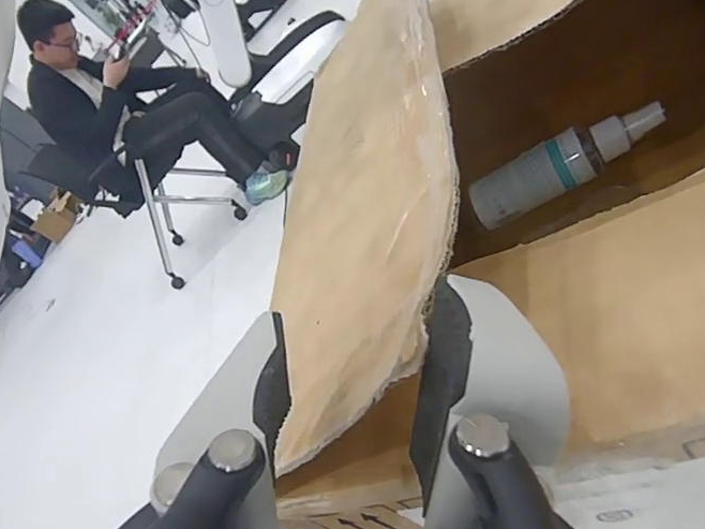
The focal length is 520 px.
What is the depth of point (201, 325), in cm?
210.1
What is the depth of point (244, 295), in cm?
200.8
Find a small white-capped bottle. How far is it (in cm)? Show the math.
Location: (575, 157)
Edge pixels: (557, 136), (580, 183)
Apparent span = √((580 − 557)² + (183 − 136)²) = 52 px
Physical span ≈ 3.0 cm
Depth = focal length × physical span ÷ apparent span = 520 × 3.0 ÷ 52 = 30.0 cm
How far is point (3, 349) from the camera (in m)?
4.033
